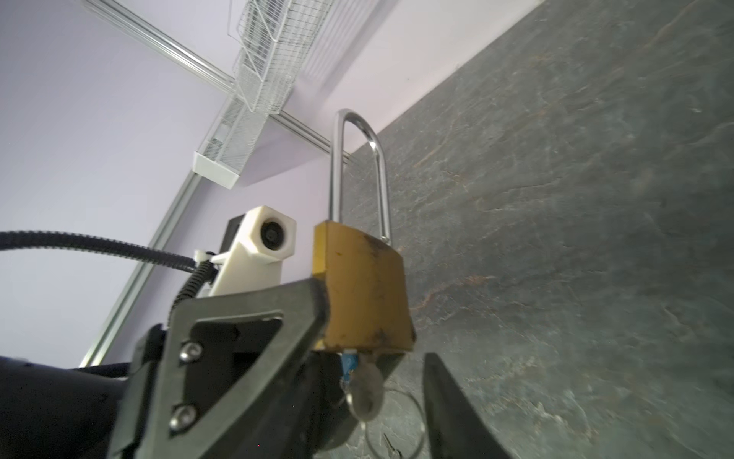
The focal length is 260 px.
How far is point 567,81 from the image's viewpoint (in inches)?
12.02

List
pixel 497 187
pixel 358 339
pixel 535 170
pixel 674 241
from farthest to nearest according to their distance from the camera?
pixel 497 187, pixel 535 170, pixel 674 241, pixel 358 339

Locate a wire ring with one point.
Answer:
(413, 413)

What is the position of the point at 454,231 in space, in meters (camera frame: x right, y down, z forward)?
(0.116, 0.013, 0.362)

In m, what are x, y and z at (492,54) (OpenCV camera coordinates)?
(0.211, -0.272, 0.451)

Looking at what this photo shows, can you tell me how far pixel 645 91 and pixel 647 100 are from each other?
1.1 cm

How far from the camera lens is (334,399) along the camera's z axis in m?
0.144

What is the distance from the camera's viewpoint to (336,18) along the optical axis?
1.822 ft

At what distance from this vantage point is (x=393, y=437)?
0.314 m

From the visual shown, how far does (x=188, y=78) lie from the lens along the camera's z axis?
74.8 centimetres

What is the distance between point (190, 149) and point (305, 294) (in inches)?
32.28

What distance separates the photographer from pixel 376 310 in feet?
0.352

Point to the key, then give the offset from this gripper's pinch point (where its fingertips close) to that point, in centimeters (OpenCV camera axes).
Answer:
[365,391], offset (-0.1, 0.7, -0.2)

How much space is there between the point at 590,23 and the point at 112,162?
95.3 centimetres

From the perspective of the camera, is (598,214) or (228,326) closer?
(228,326)

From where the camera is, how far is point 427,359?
85 mm

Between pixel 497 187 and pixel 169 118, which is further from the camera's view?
pixel 169 118

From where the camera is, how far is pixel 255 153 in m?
0.814

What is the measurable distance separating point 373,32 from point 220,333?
61.5 cm
